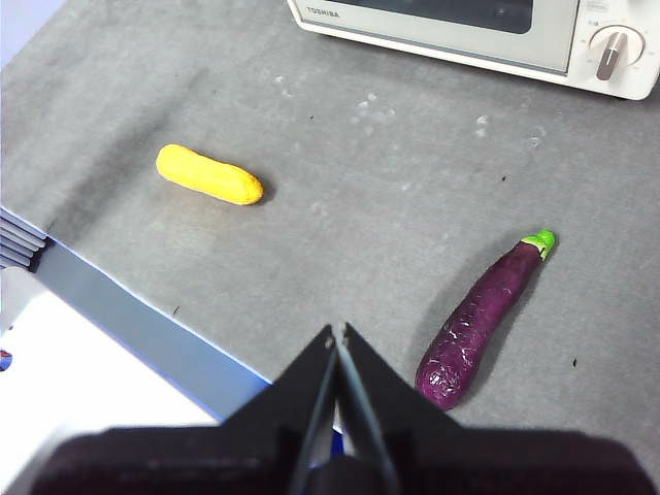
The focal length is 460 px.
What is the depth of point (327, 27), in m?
0.511
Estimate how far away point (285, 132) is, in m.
0.511
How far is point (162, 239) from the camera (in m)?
0.494
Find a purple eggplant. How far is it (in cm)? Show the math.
Pixel: (482, 319)
Opposite edges: (463, 299), (500, 322)
Size in the image = sqrt((500 - 463)^2 + (322 - 299)^2) = 44 px
True size: about 3.1 cm
Distance = focal length * true size / size in the image = 460 * 3.1 / 44 = 32.4 cm
